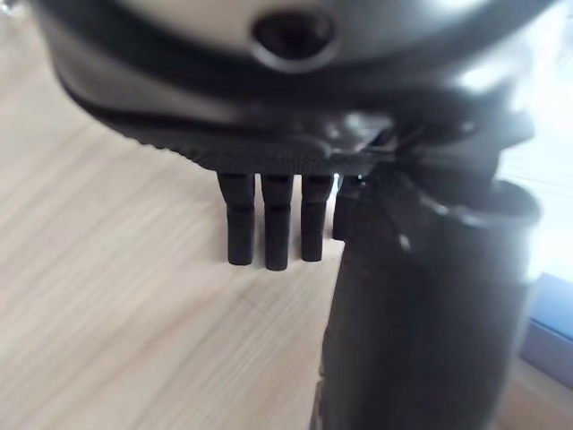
Camera-to-point (295, 114) range in cm? Tell me briefly. Answer: About 4.4 centimeters from the camera.
How far into the scene is point (276, 351), counting from the camera in cm? Tell me briefly. Answer: Its depth is about 18.1 centimeters.
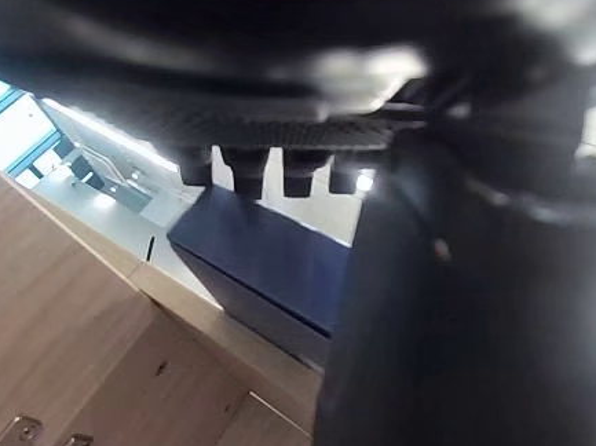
Camera-to-point (97, 357) range in cm? Tell me briefly. Answer: About 23.4 centimeters from the camera.
How far into the scene is point (267, 314), counting from the camera in cm? Tell me briefly. Answer: Its depth is about 16.1 centimeters.
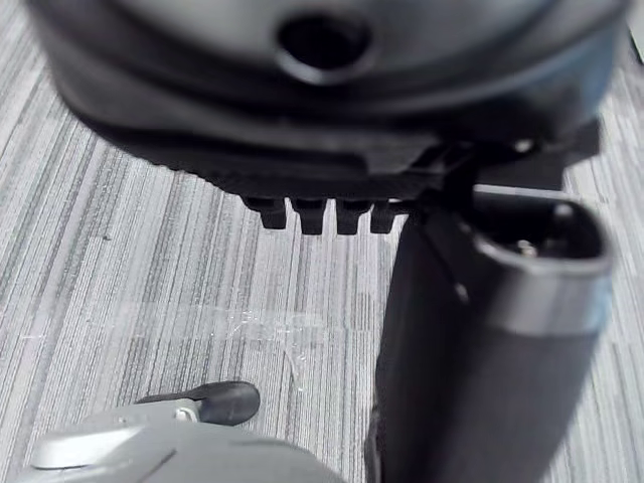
Camera-to-point (13, 268) range in cm? Tell me briefly. Answer: About 50.8 centimeters from the camera.
How far into the scene is point (117, 354), counting from the camera in cm? Tell me briefly. Answer: Its depth is about 51.8 centimeters.
